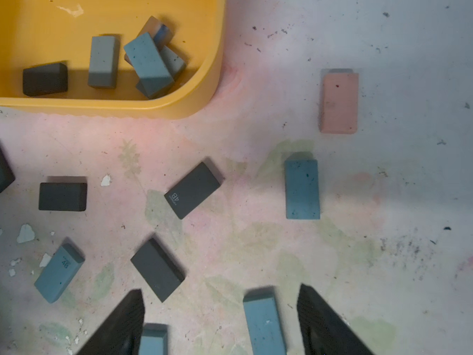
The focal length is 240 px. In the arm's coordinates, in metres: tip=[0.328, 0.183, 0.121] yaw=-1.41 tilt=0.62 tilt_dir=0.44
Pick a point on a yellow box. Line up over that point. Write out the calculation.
Yellow box: at (25, 2)
Going straight down, the gripper lands at: (240, 243)
Gap right in the picture ≈ -0.226 m
Gap up in the picture ≈ 0.227 m
Picture right, in the arm's axes = (cos(yaw), sin(yaw)) = (cos(-1.41), sin(-1.41)) = (0.160, -0.987)
Picture up, in the arm's axes = (-sin(yaw), cos(yaw)) = (0.987, 0.160)
Move = gap right · picture right + gap up · picture up = -0.226 · (0.160, -0.987) + 0.227 · (0.987, 0.160) = (0.188, 0.259) m
Target = tip + move = (0.328, 0.183) + (0.188, 0.259) = (0.516, 0.442) m
Distance to move = √(0.188² + 0.259²) = 0.320 m
Lined up already (within 0.02 m)? 0.320 ≥ 0.02, so no
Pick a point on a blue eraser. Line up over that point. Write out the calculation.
Blue eraser: at (301, 180)
Going straight down, the gripper lands at: (240, 243)
Gap right in the picture ≈ 0.049 m
Gap up in the picture ≈ 0.049 m
Picture right, in the arm's axes = (cos(yaw), sin(yaw)) = (cos(-1.41), sin(-1.41)) = (0.160, -0.987)
Picture up, in the arm's axes = (-sin(yaw), cos(yaw)) = (0.987, 0.160)
Move = gap right · picture right + gap up · picture up = 0.049 · (0.160, -0.987) + 0.049 · (0.987, 0.160) = (0.056, -0.041) m
Target = tip + move = (0.328, 0.183) + (0.056, -0.041) = (0.384, 0.142) m
Distance to move = √(0.056² + (-0.041)²) = 0.069 m
Lined up already (within 0.02 m)? 0.069 ≥ 0.02, so no
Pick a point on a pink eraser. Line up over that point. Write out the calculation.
Pink eraser: at (337, 120)
Going straight down, the gripper lands at: (240, 243)
Gap right in the picture ≈ 0.078 m
Gap up in the picture ≈ 0.093 m
Picture right, in the arm's axes = (cos(yaw), sin(yaw)) = (cos(-1.41), sin(-1.41)) = (0.160, -0.987)
Picture up, in the arm's axes = (-sin(yaw), cos(yaw)) = (0.987, 0.160)
Move = gap right · picture right + gap up · picture up = 0.078 · (0.160, -0.987) + 0.093 · (0.987, 0.160) = (0.104, -0.062) m
Target = tip + move = (0.328, 0.183) + (0.104, -0.062) = (0.432, 0.121) m
Distance to move = √(0.104² + (-0.062)²) = 0.121 m
Lined up already (within 0.02 m)? 0.121 ≥ 0.02, so no
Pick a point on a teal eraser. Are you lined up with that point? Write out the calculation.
Teal eraser: at (102, 73)
Going straight down, the gripper lands at: (240, 243)
Gap right in the picture ≈ -0.127 m
Gap up in the picture ≈ 0.144 m
Picture right, in the arm's axes = (cos(yaw), sin(yaw)) = (cos(-1.41), sin(-1.41)) = (0.160, -0.987)
Picture up, in the arm's axes = (-sin(yaw), cos(yaw)) = (0.987, 0.160)
Move = gap right · picture right + gap up · picture up = -0.127 · (0.160, -0.987) + 0.144 · (0.987, 0.160) = (0.122, 0.148) m
Target = tip + move = (0.328, 0.183) + (0.122, 0.148) = (0.450, 0.331) m
Distance to move = √(0.122² + 0.148²) = 0.192 m
Lined up (within 0.02 m)? 0.192 ≥ 0.02, so no
